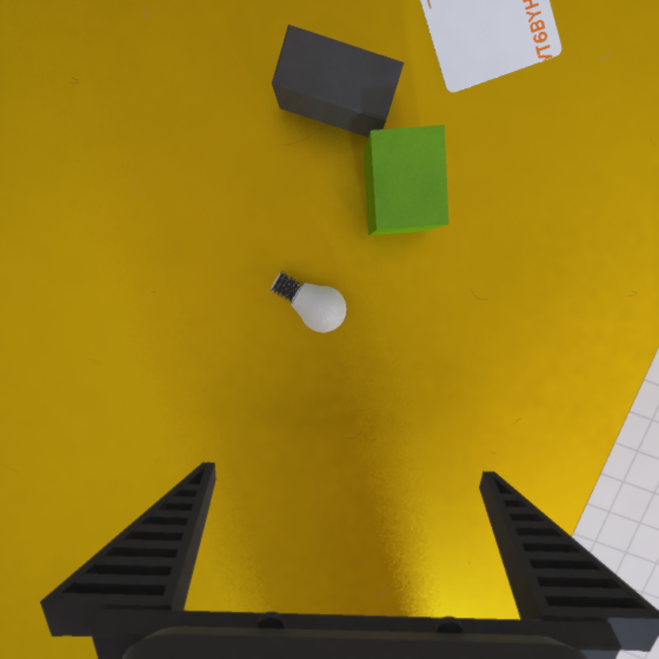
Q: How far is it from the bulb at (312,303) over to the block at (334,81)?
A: 90 mm
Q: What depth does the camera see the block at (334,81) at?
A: 203 mm
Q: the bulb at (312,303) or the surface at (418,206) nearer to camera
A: The surface at (418,206)
